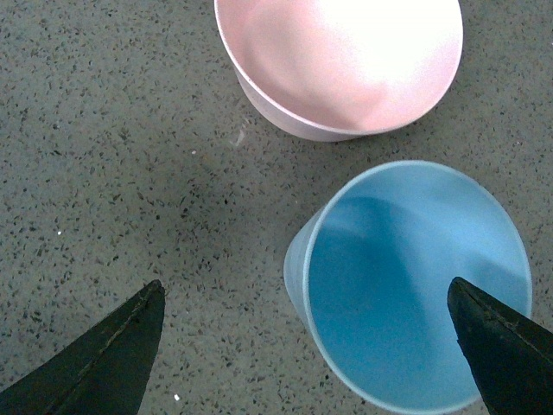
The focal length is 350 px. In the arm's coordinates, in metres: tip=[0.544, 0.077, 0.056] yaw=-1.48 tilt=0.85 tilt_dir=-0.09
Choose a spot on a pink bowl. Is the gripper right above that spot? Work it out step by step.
Pink bowl: pixel (346, 60)
Going straight down, the gripper lands at: (303, 288)
Offset right in the image: about 0.041 m
Offset up in the image: about 0.134 m
Image right, in the arm's axes = (cos(yaw), sin(yaw)) = (cos(-1.48), sin(-1.48)) = (0.091, -0.996)
Image up, in the arm's axes = (-sin(yaw), cos(yaw)) = (0.996, 0.091)
Move = offset right * image right + offset up * image up = 0.041 * (0.091, -0.996) + 0.134 * (0.996, 0.091) = (0.137, -0.029) m
Target = tip + move = (0.544, 0.077) + (0.137, -0.029) = (0.681, 0.048) m
Distance to move = sqrt(0.137^2 + (-0.029)^2) = 0.140 m
Lined up (within 0.02 m)? 0.140 >= 0.02, so no
